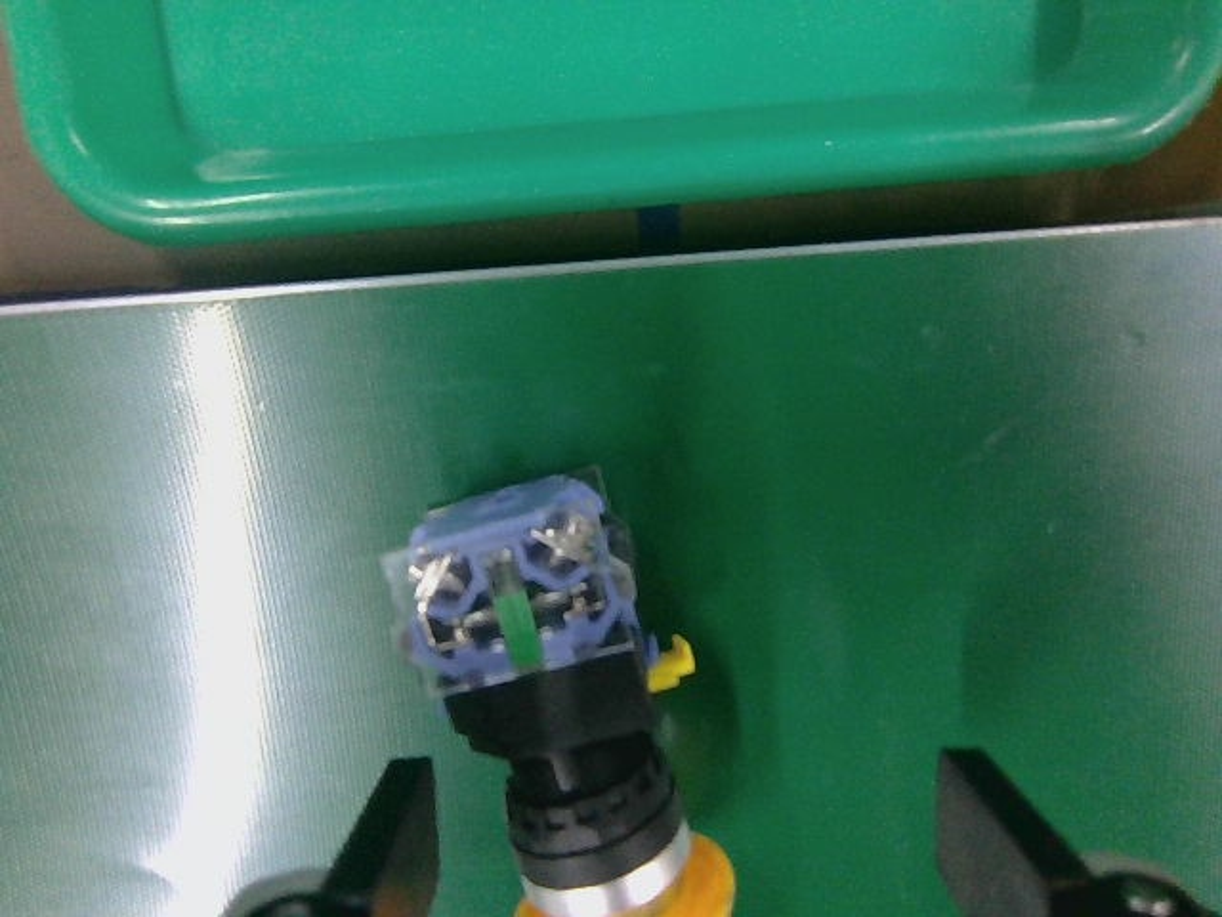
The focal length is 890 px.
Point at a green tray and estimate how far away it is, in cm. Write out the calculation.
Position in the image: (188, 119)
Edge pixels: (27, 121), (1184, 121)
Span in pixels = 1184 − 27 = 1157 px
Actual span ≈ 24.0 cm
Depth = focal length × actual span ÷ span in pixels = 890 × 24.0 ÷ 1157 = 18.5 cm
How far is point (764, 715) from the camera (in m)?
0.163
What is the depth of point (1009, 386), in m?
0.151
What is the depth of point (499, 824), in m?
0.168
